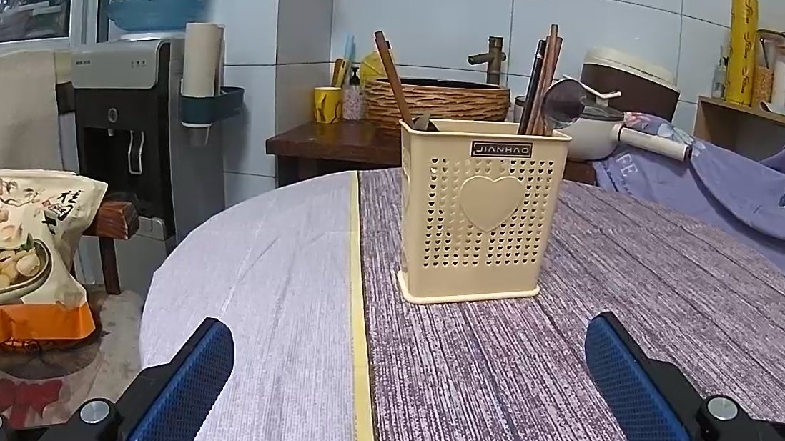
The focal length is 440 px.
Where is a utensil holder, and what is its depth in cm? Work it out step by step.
Pixel: (482, 214)
Endpoints: (402, 210), (552, 213)
Size in the image = √((552 - 402)² + (213 - 210)²) = 150 px
Actual size ≈ 13.4 cm
Depth = focal length × actual size / size in the image = 440 × 13.4 / 150 = 39.3 cm
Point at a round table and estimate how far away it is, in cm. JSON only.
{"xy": [482, 392], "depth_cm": 27.5}
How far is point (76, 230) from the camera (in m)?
0.45
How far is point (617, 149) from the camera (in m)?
0.96
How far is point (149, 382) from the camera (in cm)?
7.4
